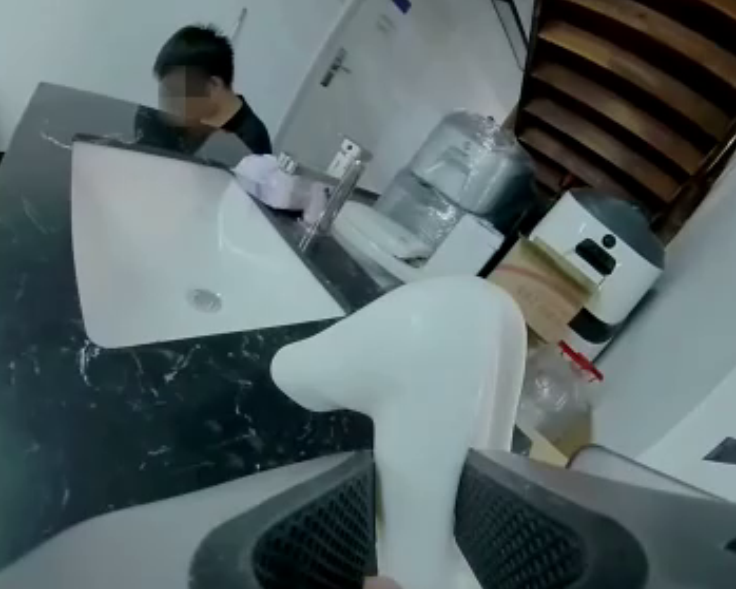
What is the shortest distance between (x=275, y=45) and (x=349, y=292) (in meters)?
2.324

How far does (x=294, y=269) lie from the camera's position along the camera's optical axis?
476 mm

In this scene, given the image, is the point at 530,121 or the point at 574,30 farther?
the point at 530,121

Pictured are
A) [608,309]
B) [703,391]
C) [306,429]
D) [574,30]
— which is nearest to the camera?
[306,429]

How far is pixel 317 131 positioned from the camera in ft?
8.603

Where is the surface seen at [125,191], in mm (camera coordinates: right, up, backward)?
(-334, 140, -382)

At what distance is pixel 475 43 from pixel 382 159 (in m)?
1.674

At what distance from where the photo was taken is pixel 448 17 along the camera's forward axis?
244.2 cm

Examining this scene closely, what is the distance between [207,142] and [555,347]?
45.27 inches

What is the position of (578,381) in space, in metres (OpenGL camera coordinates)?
(0.647, -0.271, -0.842)

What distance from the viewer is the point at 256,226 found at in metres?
0.519

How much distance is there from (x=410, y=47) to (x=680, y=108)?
2307 mm

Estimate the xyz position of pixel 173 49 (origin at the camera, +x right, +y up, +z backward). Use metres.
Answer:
(-0.561, 0.679, -0.714)

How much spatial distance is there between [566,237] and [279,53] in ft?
7.303

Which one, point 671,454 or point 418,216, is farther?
point 418,216

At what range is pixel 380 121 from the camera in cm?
295.3

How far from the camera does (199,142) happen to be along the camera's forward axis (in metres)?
0.663

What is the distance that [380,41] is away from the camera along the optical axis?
2.310 metres

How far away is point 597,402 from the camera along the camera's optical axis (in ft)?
2.829

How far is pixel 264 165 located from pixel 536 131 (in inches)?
93.20

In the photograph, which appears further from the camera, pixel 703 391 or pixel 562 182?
pixel 562 182

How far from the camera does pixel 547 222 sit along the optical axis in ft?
3.905

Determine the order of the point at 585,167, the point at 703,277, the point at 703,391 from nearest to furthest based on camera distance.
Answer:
the point at 703,391 < the point at 703,277 < the point at 585,167
